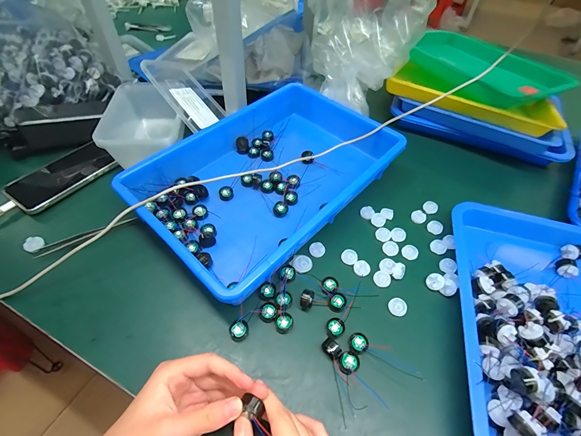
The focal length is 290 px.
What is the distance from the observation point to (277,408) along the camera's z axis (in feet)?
0.743

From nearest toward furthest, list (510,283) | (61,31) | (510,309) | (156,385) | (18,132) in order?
(156,385) → (510,309) → (510,283) → (18,132) → (61,31)

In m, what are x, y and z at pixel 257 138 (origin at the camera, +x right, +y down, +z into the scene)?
(-0.058, -0.143, 0.524)

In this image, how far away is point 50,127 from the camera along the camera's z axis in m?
0.465

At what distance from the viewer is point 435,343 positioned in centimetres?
32.9

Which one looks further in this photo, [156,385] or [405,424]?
[405,424]

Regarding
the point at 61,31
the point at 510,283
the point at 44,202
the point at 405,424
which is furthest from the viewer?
the point at 61,31

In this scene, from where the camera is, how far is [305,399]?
29.2 centimetres

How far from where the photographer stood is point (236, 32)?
18.42 inches

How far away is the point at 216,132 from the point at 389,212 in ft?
0.984

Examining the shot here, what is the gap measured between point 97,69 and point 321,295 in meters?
0.603

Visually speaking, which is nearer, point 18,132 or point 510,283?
point 510,283

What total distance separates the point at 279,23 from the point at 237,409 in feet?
1.853

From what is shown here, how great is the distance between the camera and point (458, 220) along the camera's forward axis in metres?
0.422

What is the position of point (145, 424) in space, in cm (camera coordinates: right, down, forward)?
(-10.4, 14.8, 21.1)

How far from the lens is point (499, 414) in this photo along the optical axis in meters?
0.280

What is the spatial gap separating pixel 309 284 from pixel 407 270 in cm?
13.5

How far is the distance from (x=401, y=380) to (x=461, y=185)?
0.365 metres

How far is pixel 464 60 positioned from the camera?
75.4cm

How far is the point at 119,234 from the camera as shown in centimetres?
39.4

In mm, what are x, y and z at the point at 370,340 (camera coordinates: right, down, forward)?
(90, 137, 327)

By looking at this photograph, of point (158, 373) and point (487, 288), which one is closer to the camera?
point (158, 373)

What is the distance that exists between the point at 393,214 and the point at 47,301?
1.516 feet
